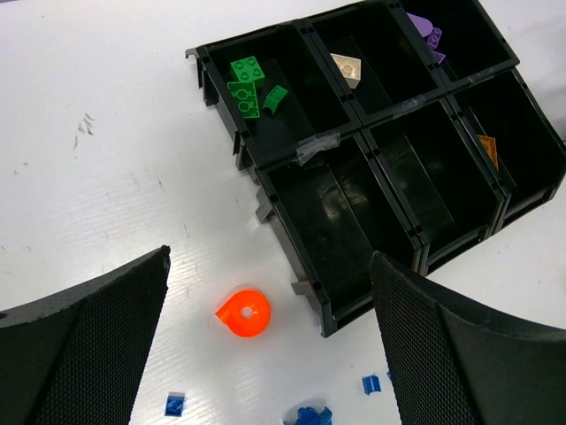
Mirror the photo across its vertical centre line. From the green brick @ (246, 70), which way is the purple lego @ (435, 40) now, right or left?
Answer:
left
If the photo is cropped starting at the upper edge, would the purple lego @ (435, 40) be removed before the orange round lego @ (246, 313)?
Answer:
yes
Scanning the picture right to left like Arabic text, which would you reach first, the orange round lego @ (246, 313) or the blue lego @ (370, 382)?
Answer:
the blue lego
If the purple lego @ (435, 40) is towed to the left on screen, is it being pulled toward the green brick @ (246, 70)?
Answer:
yes
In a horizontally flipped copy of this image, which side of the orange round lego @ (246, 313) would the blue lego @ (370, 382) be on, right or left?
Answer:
left
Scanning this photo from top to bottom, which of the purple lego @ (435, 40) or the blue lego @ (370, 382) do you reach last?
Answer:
the blue lego
